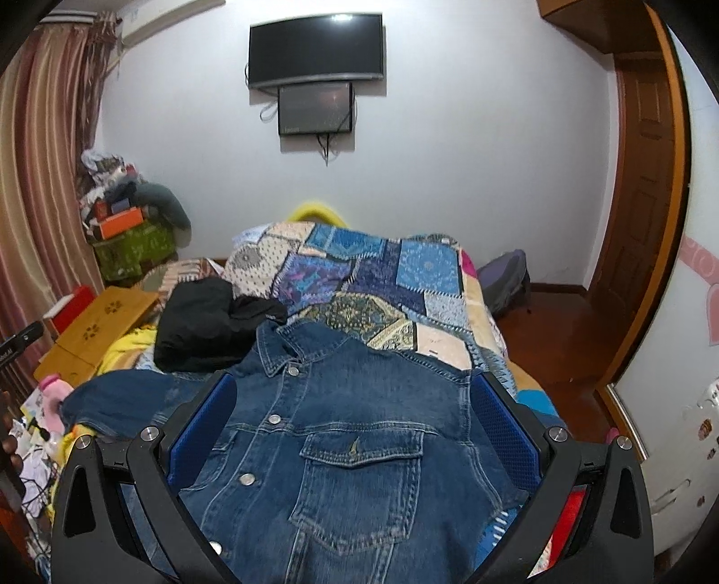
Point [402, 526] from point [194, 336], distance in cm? The distance is about 46 cm.
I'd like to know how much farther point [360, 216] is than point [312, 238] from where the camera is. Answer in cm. Roughly 71 cm.
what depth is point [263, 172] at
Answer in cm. That's 144 cm.
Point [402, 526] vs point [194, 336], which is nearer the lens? Point [402, 526] is in front.
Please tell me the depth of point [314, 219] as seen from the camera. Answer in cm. About 156 cm from the camera.
